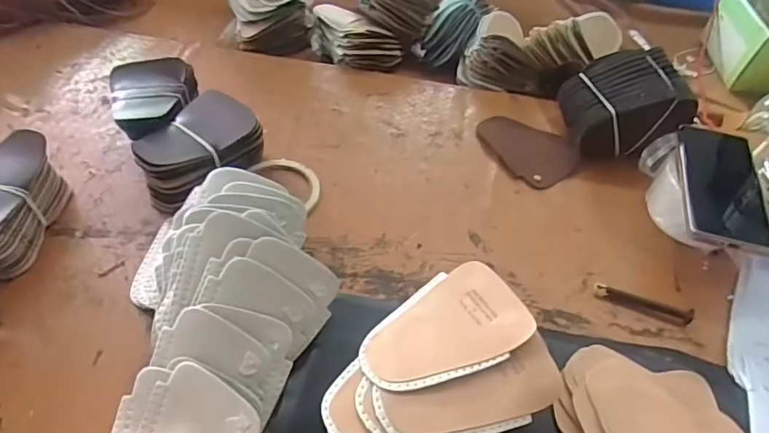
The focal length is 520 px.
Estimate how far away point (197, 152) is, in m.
0.53
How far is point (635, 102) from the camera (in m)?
0.58
